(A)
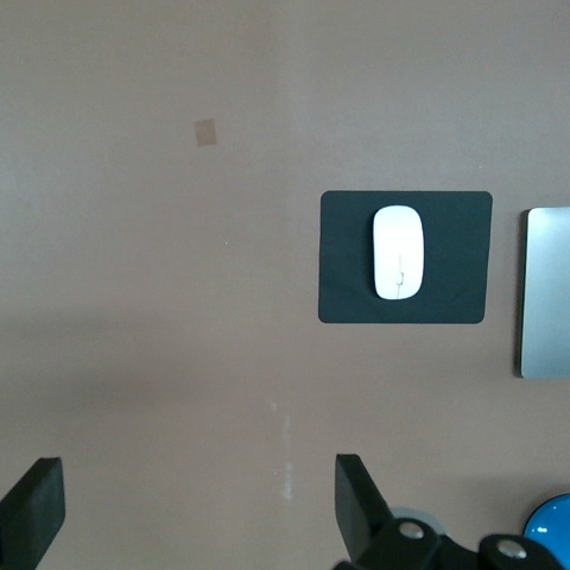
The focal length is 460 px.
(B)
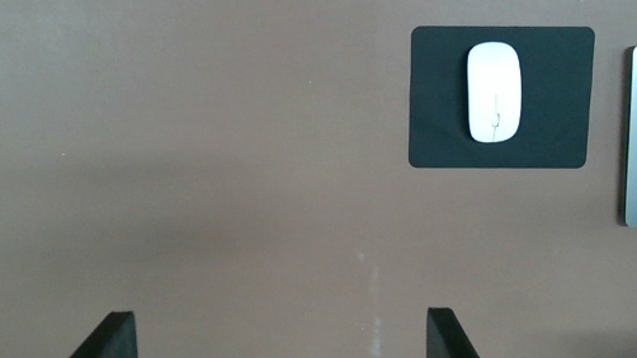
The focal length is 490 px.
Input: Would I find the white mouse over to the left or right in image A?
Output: Right.
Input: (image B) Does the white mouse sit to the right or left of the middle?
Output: Right.
